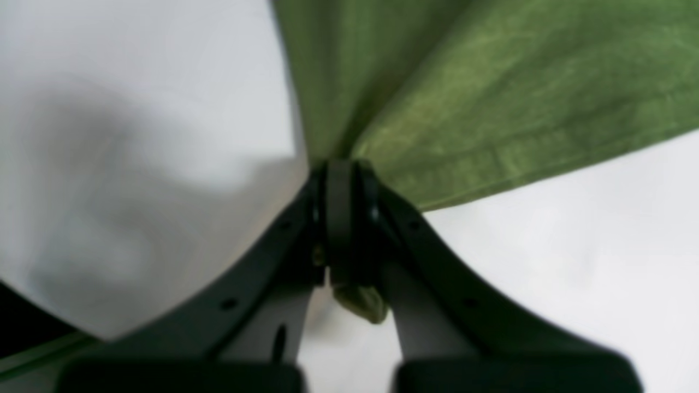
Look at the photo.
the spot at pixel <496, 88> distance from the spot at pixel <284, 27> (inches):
4
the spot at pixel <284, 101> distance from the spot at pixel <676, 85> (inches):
8
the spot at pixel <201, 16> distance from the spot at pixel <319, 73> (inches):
3
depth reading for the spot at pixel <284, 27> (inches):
6
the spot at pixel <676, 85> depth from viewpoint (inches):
6
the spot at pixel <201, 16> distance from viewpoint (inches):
6
